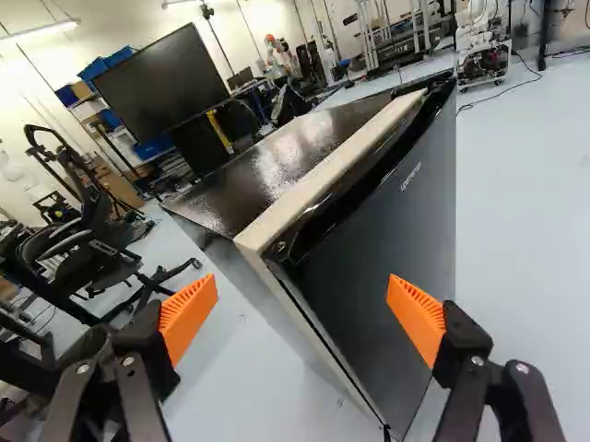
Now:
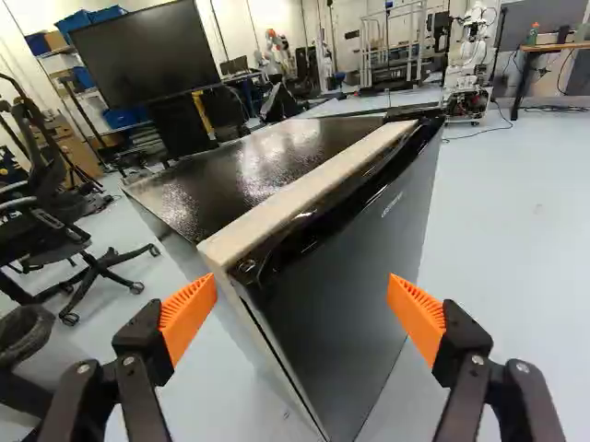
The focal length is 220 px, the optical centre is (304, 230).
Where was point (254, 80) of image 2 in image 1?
[261, 88]
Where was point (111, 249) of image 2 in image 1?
[159, 267]
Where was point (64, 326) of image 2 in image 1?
hidden
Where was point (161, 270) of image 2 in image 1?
hidden
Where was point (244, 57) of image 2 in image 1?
[248, 68]
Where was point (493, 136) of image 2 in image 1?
[521, 92]
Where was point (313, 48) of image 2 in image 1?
[313, 42]
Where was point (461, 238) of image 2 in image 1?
[501, 207]
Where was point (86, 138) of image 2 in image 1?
[122, 173]
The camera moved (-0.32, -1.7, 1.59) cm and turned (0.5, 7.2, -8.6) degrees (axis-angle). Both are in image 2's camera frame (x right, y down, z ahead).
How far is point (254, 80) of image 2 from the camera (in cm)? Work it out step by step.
Same point in image 1: (261, 88)
Lens distortion: small
Without the rotation = (261, 88) rotated by (-0.5, -7.2, 8.6) degrees = (254, 80)
Disparity in x = 254 - 254 = 0 px, too small to triangulate
Estimated depth ~ 580.9 cm
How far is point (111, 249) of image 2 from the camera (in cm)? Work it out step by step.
Same point in image 1: (159, 267)
Lens distortion: small
Without the rotation = (159, 267) rotated by (-0.5, -7.2, 8.6) degrees = (111, 246)
Disparity in y = 246 - 249 = -3 px, too small to triangulate
Estimated depth ~ 167.6 cm
